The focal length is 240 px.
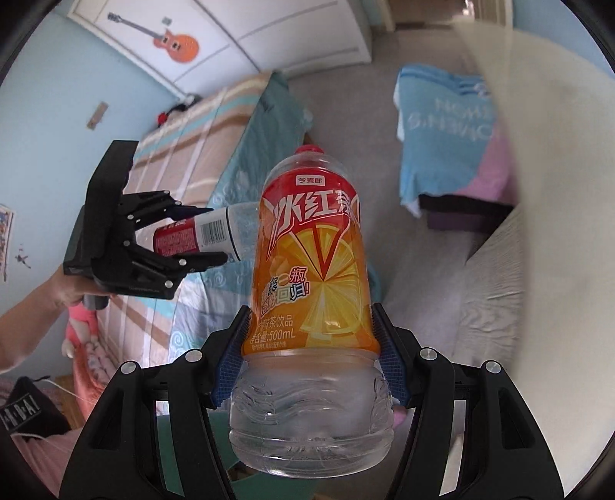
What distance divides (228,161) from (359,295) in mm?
752

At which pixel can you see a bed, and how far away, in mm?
[200, 127], 883 mm

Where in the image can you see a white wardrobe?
(268, 34)

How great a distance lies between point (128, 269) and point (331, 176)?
0.609 feet

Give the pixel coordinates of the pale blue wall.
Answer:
(50, 96)

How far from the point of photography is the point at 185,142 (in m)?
0.905

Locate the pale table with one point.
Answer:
[557, 134]

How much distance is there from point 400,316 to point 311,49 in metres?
1.707

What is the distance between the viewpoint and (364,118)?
42.03 inches

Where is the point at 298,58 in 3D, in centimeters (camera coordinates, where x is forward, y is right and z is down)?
(127.1, -9.5, -139.6)

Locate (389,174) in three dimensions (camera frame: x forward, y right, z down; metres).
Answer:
(0.938, 0.334, -0.336)

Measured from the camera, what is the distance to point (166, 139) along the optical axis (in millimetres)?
1055

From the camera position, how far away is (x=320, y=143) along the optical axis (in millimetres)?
1138

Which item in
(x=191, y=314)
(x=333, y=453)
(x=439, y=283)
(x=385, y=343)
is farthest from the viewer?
(x=439, y=283)

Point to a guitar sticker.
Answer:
(175, 40)

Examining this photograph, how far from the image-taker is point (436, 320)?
2.380 ft

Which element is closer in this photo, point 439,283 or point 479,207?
point 479,207

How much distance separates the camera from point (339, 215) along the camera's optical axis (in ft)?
0.382

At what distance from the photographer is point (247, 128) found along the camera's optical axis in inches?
29.23

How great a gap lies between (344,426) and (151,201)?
27.8cm

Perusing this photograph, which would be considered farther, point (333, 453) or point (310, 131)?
point (310, 131)

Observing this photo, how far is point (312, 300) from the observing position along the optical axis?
93mm
